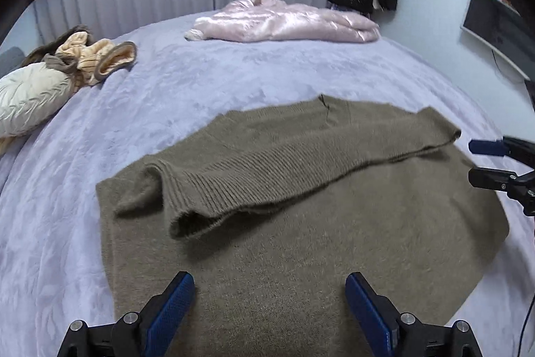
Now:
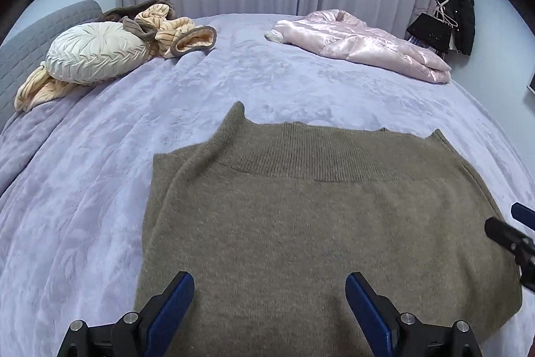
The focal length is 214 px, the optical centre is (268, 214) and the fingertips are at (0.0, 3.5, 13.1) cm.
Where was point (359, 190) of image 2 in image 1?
[319, 170]
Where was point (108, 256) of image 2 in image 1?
[81, 303]
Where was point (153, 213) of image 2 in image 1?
[109, 241]
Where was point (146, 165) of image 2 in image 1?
[91, 198]
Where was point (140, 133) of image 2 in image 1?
[79, 168]
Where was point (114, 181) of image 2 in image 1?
[66, 224]
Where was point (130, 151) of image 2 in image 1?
[74, 189]
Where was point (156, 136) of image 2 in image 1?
[94, 165]
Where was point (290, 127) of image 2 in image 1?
[226, 119]
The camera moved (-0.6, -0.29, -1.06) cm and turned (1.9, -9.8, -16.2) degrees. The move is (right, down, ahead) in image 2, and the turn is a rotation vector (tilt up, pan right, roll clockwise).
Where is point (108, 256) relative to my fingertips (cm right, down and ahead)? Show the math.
In image 1: (81, 303)
Lens distortion: too large to triangulate
Estimated depth: about 15.1 cm
Right of the camera: about -14.5 cm
Down from the camera: about 3.8 cm
Offset = (right, down, depth) - fingertips = (-14.5, 3.8, 15.1) - (0.0, 3.5, 13.1) = (-14.5, 0.3, 2.0) cm
Between the fingers? no
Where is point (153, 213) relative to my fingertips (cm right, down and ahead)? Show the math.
In image 1: (109, 241)
Lens distortion: too large to triangulate
Estimated depth: about 16.8 cm
Right of the camera: about -10.1 cm
Down from the camera: about -0.2 cm
Offset = (right, down, depth) - fingertips = (-10.1, -0.2, 16.8) - (0.0, 3.5, 13.1) = (-10.1, -3.7, 3.7) cm
Between the fingers? no
